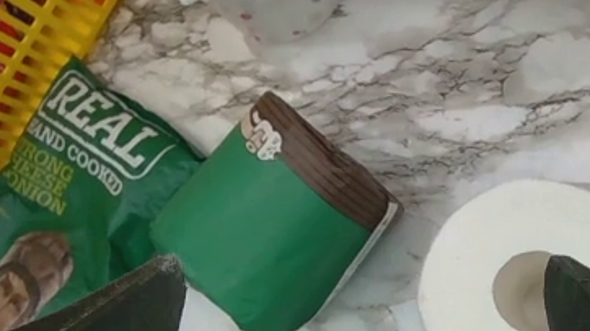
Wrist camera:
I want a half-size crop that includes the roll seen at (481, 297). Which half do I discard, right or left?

Left.

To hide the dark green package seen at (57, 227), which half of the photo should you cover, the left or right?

Left.

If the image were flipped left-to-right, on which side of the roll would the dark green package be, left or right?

Right.

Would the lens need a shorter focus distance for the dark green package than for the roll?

No.

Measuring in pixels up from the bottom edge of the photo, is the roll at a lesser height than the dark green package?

Yes.

